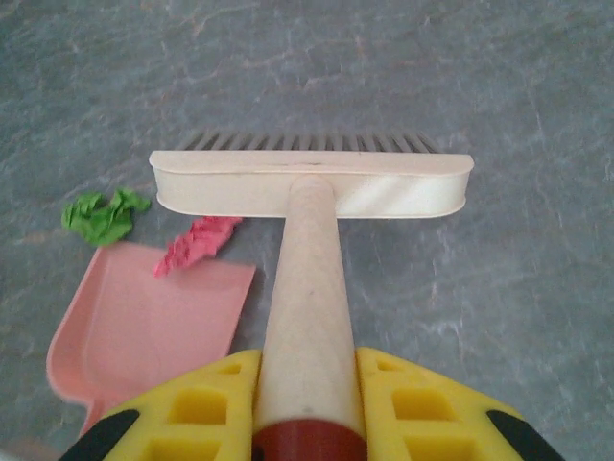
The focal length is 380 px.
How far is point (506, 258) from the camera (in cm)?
29.2
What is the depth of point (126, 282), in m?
0.33
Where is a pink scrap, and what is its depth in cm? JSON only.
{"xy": [209, 232], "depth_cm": 31.2}
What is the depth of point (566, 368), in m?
0.27
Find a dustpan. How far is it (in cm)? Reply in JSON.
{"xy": [135, 330], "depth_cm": 31.3}
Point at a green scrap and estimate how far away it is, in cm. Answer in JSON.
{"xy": [103, 225], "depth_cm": 32.1}
